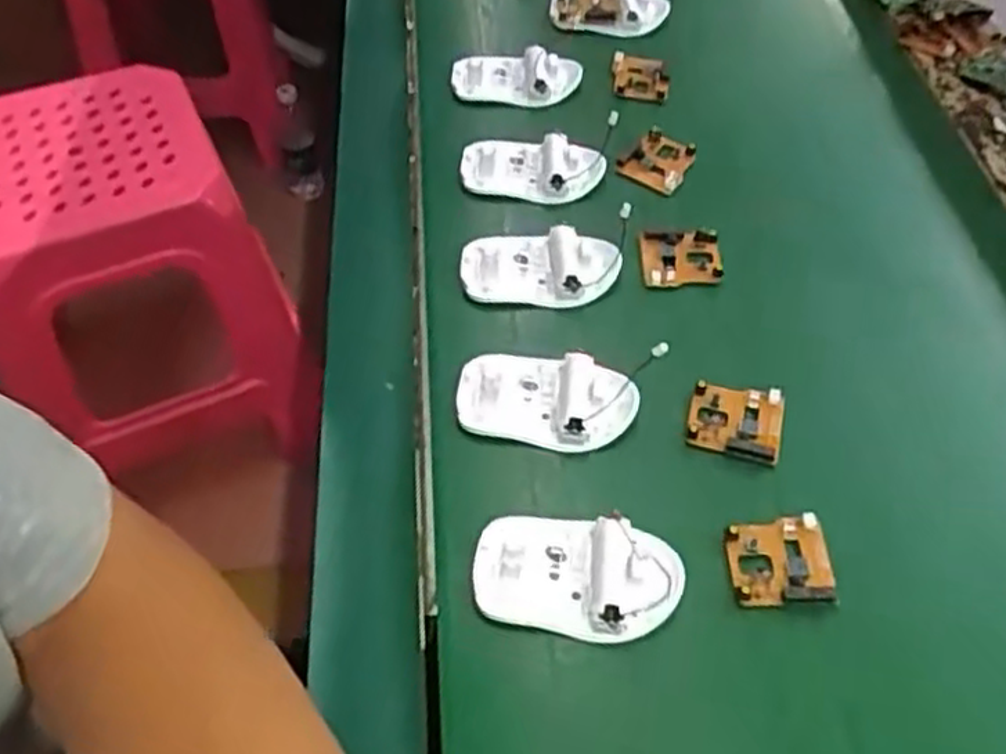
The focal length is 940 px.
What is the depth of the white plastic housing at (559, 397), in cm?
51.6
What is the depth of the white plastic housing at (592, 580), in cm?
44.4
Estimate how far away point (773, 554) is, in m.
0.46
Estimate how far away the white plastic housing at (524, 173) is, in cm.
64.8
